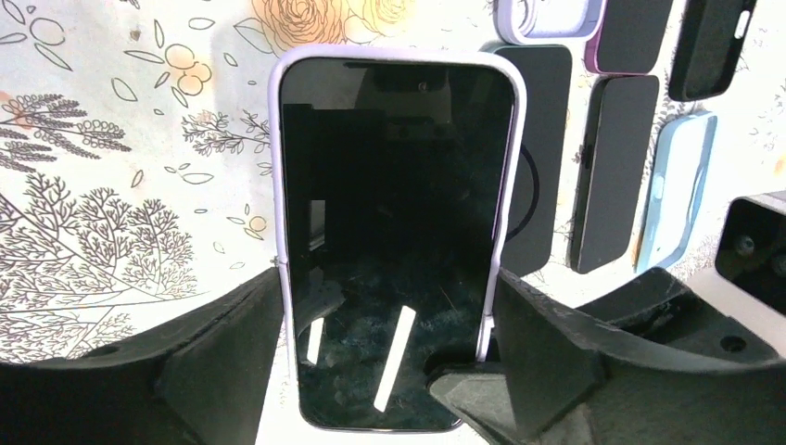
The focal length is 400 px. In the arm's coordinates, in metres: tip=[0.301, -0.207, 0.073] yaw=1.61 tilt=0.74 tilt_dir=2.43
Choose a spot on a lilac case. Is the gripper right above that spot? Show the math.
Lilac case: pixel (552, 27)
Where the gripper would land: (389, 276)
Error right in the image ≈ 0.142 m
Error up in the image ≈ 0.098 m
Image right, in the arm's axes = (cos(yaw), sin(yaw)) = (cos(1.61), sin(1.61)) = (-0.039, 0.999)
Image up, in the arm's axes = (-sin(yaw), cos(yaw)) = (-0.999, -0.039)
Move = error right × image right + error up × image up = 0.142 × (-0.039, 0.999) + 0.098 × (-0.999, -0.039) = (-0.103, 0.138) m
Target = tip + move = (0.301, -0.207) + (-0.103, 0.138) = (0.198, -0.069) m
Distance to move = √((-0.103)² + 0.138²) = 0.172 m
Lined up (within 0.02 m)? 0.172 ≥ 0.02, so no
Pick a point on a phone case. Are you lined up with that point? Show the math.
Phone case: pixel (623, 95)
Where the gripper would land: (389, 276)
Error right in the image ≈ 0.215 m
Error up in the image ≈ 0.060 m
Image right, in the arm's axes = (cos(yaw), sin(yaw)) = (cos(1.61), sin(1.61)) = (-0.039, 0.999)
Image up, in the arm's axes = (-sin(yaw), cos(yaw)) = (-0.999, -0.039)
Move = error right × image right + error up × image up = 0.215 × (-0.039, 0.999) + 0.060 × (-0.999, -0.039) = (-0.068, 0.212) m
Target = tip + move = (0.301, -0.207) + (-0.068, 0.212) = (0.233, 0.005) m
Distance to move = √((-0.068)² + 0.212²) = 0.223 m
Lined up (within 0.02 m)? 0.223 ≥ 0.02, so no
